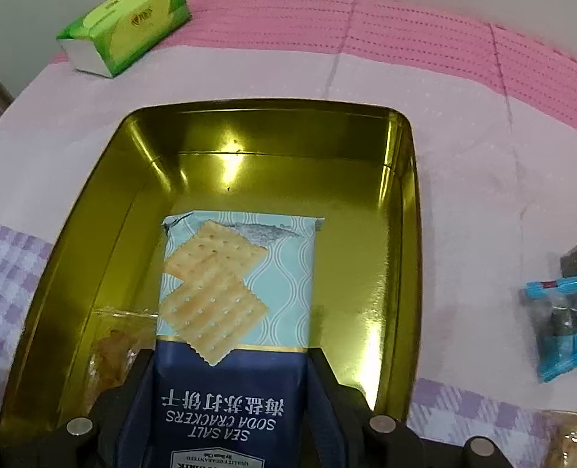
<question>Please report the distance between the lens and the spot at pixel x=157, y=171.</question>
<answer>9.3 inches.</answer>
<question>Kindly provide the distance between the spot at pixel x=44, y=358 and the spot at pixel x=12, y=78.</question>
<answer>37.0 inches.</answer>
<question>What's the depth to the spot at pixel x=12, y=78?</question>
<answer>26.3 inches.</answer>
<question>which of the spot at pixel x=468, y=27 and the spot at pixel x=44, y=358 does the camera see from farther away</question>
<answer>The spot at pixel x=468, y=27.</answer>
